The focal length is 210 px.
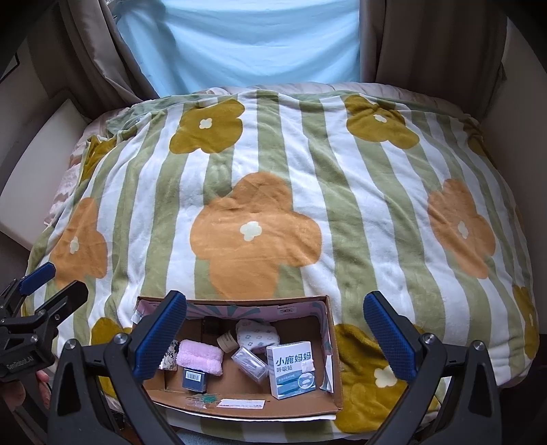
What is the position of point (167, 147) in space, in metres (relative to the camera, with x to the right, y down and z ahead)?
(-0.313, -0.240, 0.529)

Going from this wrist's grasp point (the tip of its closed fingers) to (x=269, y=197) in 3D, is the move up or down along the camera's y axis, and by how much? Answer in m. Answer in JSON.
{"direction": "up", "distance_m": 0.105}

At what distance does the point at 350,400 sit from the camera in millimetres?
257

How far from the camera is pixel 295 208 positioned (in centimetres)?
43.2

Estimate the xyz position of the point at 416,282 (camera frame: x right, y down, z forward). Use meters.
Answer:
(0.277, 0.103, 0.336)

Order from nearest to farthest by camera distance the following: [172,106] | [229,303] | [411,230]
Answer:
[229,303], [411,230], [172,106]

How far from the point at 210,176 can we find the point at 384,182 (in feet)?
1.35

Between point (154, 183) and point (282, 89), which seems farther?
point (282, 89)

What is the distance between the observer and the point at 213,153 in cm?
51.2

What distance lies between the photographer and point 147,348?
65 millimetres

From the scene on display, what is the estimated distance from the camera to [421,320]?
295 mm

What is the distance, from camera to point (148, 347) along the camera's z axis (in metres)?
0.07

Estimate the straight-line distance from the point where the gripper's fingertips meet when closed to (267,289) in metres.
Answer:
0.24

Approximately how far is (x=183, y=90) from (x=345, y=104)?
0.76 meters

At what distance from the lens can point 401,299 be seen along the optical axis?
12.64 inches

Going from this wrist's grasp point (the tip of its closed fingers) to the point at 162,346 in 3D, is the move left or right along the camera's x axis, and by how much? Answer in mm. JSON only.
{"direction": "left", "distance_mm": 53}

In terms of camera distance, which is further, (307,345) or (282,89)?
(282,89)

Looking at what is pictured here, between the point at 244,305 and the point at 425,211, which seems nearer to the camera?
the point at 244,305

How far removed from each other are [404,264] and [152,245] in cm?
53.3

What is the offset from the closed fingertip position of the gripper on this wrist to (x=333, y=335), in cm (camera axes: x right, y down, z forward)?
(7.6, 10.1, 11.1)

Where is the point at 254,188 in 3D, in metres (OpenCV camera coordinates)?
(-0.044, -0.090, 0.460)

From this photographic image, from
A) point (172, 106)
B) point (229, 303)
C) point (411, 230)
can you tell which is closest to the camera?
point (229, 303)

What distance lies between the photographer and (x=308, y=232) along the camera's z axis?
40.3 cm

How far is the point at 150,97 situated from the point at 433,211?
1151mm

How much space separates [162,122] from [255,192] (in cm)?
46.8

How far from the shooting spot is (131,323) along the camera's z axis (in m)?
0.34

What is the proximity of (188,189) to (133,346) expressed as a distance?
1.494 feet
